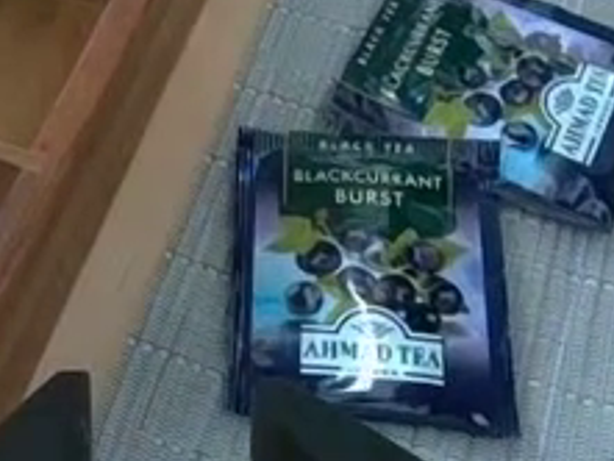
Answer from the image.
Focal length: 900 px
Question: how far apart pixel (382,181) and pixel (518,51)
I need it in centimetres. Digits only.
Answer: 5.9

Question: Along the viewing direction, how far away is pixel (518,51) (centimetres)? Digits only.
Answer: 26.7

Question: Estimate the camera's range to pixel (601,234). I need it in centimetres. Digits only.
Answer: 24.4

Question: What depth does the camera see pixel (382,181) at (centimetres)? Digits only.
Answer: 24.0

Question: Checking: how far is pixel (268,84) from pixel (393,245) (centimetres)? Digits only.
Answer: 5.9

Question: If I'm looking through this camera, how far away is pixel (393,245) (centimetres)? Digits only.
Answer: 23.1

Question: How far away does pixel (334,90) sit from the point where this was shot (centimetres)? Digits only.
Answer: 25.4

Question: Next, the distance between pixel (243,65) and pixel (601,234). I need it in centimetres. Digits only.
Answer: 10.2

